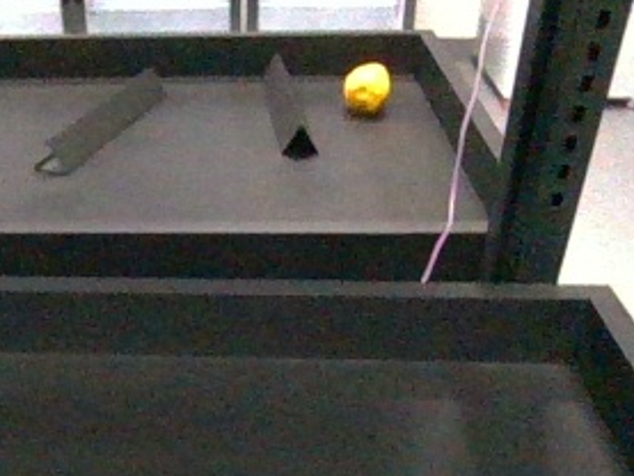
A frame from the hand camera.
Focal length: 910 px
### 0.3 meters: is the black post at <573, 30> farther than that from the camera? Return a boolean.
True

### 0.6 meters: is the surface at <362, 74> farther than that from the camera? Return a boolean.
True

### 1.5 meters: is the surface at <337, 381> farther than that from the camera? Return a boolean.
False

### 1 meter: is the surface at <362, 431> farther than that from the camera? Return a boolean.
False

